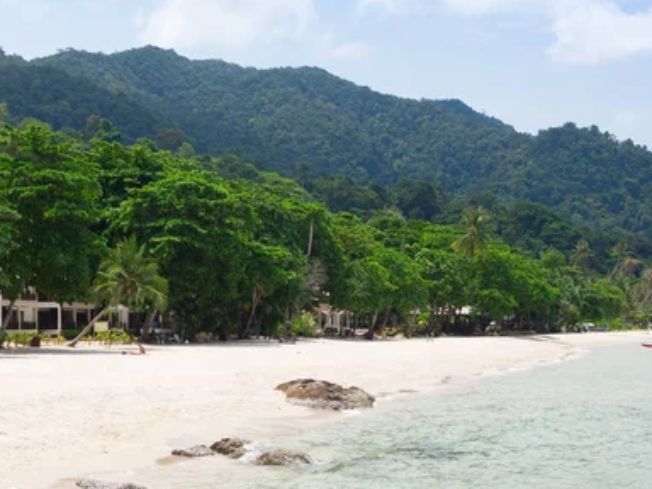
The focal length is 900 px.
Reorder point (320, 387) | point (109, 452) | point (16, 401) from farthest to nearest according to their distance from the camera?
point (320, 387), point (16, 401), point (109, 452)

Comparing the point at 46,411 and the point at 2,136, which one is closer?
the point at 46,411

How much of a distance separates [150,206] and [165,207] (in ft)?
3.02

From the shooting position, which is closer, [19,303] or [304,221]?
[19,303]

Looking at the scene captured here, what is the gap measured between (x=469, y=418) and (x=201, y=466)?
35.9 ft

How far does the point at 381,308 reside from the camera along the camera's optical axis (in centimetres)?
6582

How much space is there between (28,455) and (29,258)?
24717mm

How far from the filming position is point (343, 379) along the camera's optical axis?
3308cm

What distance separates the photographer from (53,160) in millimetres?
39909

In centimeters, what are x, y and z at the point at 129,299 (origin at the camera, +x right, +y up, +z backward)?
(-866, -244, -3917)

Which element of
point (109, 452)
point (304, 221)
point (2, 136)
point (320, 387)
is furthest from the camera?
point (304, 221)

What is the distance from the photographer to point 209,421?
64.9 feet

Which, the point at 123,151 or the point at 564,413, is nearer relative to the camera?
the point at 564,413

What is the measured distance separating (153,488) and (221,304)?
37.5 metres

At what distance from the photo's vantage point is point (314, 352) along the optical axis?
1743 inches

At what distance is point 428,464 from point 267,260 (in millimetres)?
33371

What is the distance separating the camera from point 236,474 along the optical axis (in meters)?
14.0

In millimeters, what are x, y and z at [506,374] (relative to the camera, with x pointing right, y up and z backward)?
(8357, -6031, -42387)

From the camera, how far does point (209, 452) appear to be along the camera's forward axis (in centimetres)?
1551

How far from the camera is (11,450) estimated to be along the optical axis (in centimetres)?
1399

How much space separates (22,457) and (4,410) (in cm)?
377

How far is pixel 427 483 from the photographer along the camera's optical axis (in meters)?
14.5

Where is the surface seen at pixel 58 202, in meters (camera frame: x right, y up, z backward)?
(-11.37, 1.77, -37.52)
